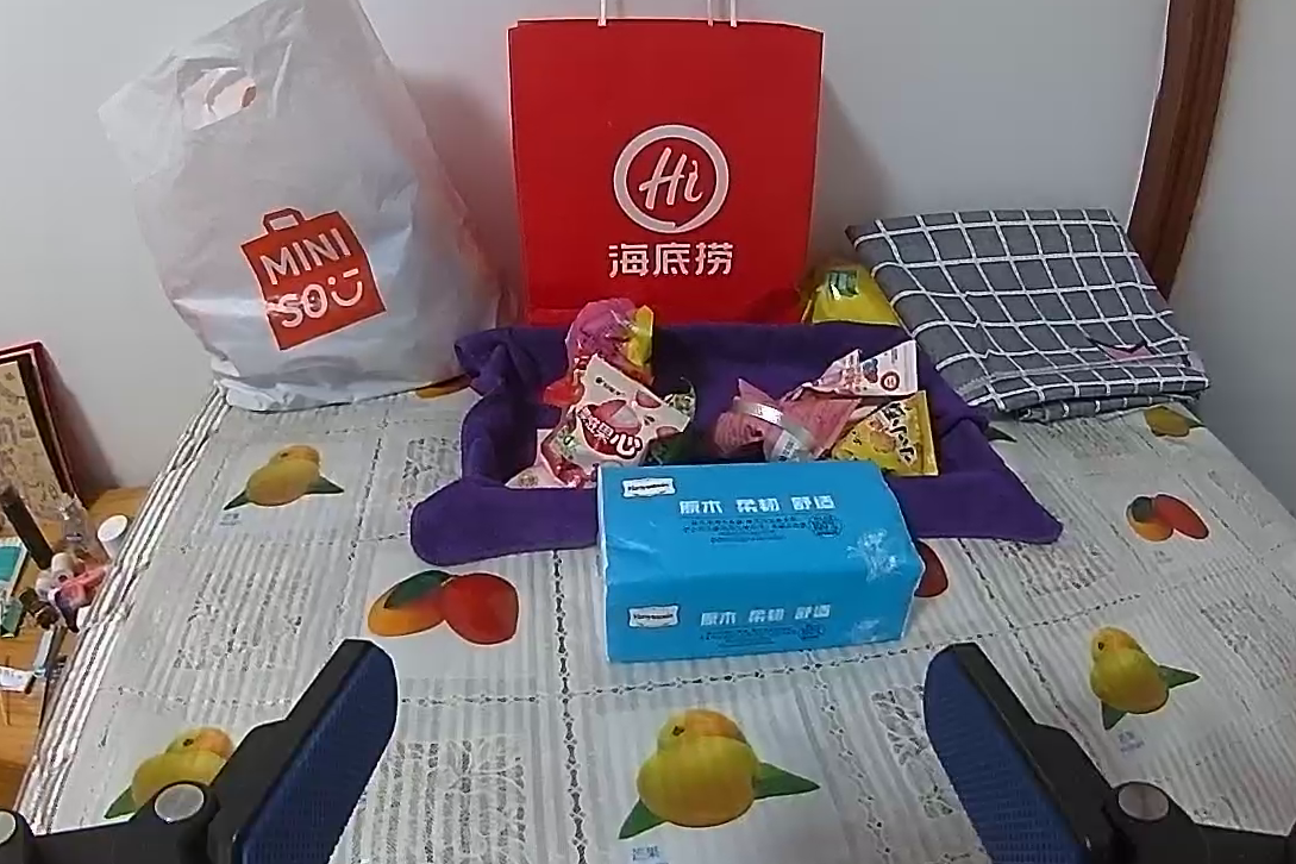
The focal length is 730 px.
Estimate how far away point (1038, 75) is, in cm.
59.0
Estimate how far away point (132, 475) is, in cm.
70.7
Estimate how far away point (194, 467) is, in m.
0.467
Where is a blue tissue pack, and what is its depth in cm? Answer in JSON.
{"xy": [751, 561], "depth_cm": 33.0}
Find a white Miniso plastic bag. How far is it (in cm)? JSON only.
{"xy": [293, 221], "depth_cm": 44.2}
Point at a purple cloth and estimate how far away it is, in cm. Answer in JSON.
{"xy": [495, 513], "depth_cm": 39.9}
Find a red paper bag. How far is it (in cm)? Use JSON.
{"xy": [668, 174], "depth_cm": 50.6}
